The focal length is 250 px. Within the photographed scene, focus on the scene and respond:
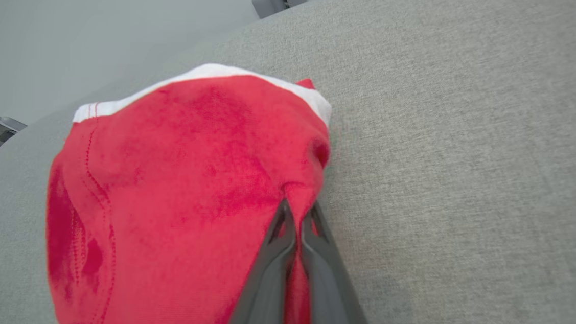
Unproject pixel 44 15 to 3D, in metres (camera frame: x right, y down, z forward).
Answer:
(-0.541, -0.326, 0.564)

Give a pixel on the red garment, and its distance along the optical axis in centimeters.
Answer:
[181, 192], 12.1 centimeters

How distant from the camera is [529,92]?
134 millimetres

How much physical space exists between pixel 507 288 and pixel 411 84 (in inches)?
4.84

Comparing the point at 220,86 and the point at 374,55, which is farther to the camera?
the point at 374,55

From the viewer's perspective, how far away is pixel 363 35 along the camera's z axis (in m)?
0.203

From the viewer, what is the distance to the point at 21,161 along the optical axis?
13.36 inches

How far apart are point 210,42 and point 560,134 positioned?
31.0 cm

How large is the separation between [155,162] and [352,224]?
106 millimetres

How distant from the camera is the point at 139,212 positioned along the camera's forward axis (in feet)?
0.409

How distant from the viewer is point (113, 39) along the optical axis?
631 mm

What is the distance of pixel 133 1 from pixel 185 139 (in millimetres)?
611

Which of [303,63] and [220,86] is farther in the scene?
[303,63]

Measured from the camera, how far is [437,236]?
0.384 feet

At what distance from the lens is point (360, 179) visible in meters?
0.144

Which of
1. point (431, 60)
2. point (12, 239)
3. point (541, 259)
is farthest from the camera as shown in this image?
point (12, 239)

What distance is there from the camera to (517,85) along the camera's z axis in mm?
138

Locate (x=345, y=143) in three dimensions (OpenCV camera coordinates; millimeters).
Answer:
(36, -11, 159)
